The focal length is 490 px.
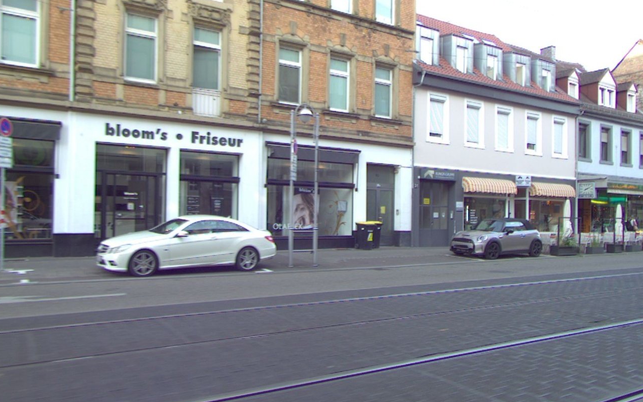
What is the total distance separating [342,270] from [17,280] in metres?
7.60

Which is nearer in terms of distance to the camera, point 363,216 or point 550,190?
point 363,216

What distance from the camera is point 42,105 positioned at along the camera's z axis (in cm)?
1378

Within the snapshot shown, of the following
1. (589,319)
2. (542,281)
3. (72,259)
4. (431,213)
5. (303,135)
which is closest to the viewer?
(589,319)

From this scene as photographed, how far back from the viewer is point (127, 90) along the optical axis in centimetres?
1497

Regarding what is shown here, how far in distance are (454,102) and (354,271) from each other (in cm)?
1328

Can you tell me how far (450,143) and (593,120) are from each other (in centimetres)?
1219

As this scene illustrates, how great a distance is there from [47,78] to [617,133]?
3194 centimetres

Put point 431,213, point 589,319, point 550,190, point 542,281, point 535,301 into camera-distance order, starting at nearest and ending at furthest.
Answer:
1. point 589,319
2. point 535,301
3. point 542,281
4. point 431,213
5. point 550,190

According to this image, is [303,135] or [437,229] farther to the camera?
[437,229]

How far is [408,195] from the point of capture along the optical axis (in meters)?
21.9

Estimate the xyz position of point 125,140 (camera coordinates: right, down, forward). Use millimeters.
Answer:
(-6040, -1784, 14888)

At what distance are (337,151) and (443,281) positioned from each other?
32.7 feet

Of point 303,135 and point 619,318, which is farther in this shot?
point 303,135

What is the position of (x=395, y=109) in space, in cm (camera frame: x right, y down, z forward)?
(310, -377, 2142)

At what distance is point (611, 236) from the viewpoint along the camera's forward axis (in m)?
25.6

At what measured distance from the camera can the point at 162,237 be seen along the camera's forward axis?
38.2 ft

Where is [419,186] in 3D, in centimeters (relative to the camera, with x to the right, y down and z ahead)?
(437, -63, 2266)

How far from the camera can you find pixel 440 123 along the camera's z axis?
2323 centimetres

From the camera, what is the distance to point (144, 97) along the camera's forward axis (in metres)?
15.3

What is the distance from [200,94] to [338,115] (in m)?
5.72

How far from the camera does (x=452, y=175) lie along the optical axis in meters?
23.1

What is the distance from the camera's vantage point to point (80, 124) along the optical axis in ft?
46.5
